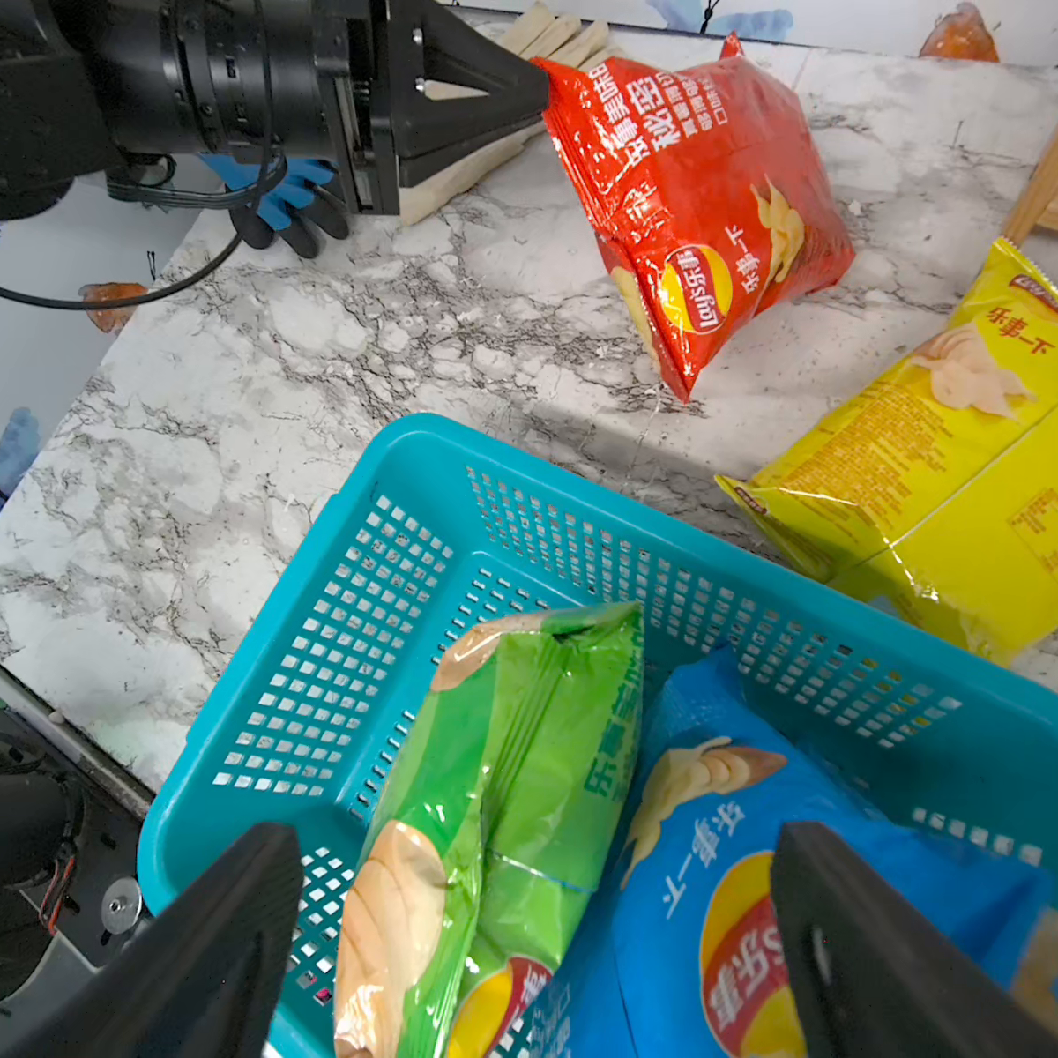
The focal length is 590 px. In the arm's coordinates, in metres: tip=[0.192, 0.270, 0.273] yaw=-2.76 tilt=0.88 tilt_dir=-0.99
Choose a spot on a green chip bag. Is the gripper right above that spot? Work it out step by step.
Green chip bag: at (512, 773)
Where the gripper would land: (589, 831)
Gap right in the image ≈ -0.020 m
Gap up in the image ≈ 0.014 m
Image right, in the arm's axes = (cos(yaw), sin(yaw)) = (cos(-2.76), sin(-2.76)) = (-0.928, -0.372)
Image up, in the arm's axes = (-sin(yaw), cos(yaw)) = (0.372, -0.928)
Move = gap right · image right + gap up · image up = -0.020 · (-0.928, -0.372) + 0.014 · (0.372, -0.928) = (0.024, -0.006) m
Goal = tip + move = (0.192, 0.270) + (0.024, -0.006) = (0.216, 0.264) m
Distance to move = √(0.024² + (-0.006)²) = 0.025 m
Lined up (within 0.02 m)? 0.025 ≥ 0.02, so no
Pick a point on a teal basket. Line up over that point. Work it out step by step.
Teal basket: at (459, 534)
Where the gripper would land: (589, 831)
Gap right in the image ≈ -0.101 m
Gap up in the image ≈ 0.155 m
Image right, in the arm's axes = (cos(yaw), sin(yaw)) = (cos(-2.76), sin(-2.76)) = (-0.928, -0.372)
Image up, in the arm's axes = (-sin(yaw), cos(yaw)) = (0.372, -0.928)
Move = gap right · image right + gap up · image up = -0.101 · (-0.928, -0.372) + 0.155 · (0.372, -0.928) = (0.151, -0.106) m
Goal = tip + move = (0.192, 0.270) + (0.151, -0.106) = (0.343, 0.164) m
Distance to move = √(0.151² + (-0.106)²) = 0.184 m
Lined up already (within 0.02 m)? 0.184 ≥ 0.02, so no
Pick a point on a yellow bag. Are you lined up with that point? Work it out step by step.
Yellow bag: at (1012, 465)
Where the gripper would land: (589, 831)
Gap right in the image ≈ 0.194 m
Gap up in the image ≈ 0.145 m
Image right, in the arm's axes = (cos(yaw), sin(yaw)) = (cos(-2.76), sin(-2.76)) = (-0.928, -0.372)
Image up, in the arm's axes = (-sin(yaw), cos(yaw)) = (0.372, -0.928)
Move = gap right · image right + gap up · image up = 0.194 · (-0.928, -0.372) + 0.145 · (0.372, -0.928) = (-0.126, -0.207) m
Goal = tip + move = (0.192, 0.270) + (-0.126, -0.207) = (0.066, 0.063) m
Distance to move = √((-0.126)² + (-0.207)²) = 0.242 m
Lined up (within 0.02 m)? 0.242 ≥ 0.02, so no
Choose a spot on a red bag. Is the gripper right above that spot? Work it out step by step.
Red bag: at (689, 152)
Where the gripper would land: (589, 831)
Gap right in the image ≈ 0.052 m
Gap up in the image ≈ 0.254 m
Image right, in the arm's axes = (cos(yaw), sin(yaw)) = (cos(-2.76), sin(-2.76)) = (-0.928, -0.372)
Image up, in the arm's axes = (-sin(yaw), cos(yaw)) = (0.372, -0.928)
Move = gap right · image right + gap up · image up = 0.052 · (-0.928, -0.372) + 0.254 · (0.372, -0.928) = (0.046, -0.255) m
Goal = tip + move = (0.192, 0.270) + (0.046, -0.255) = (0.238, 0.015) m
Distance to move = √(0.046² + (-0.255)²) = 0.259 m
Lined up (within 0.02 m)? 0.259 ≥ 0.02, so no
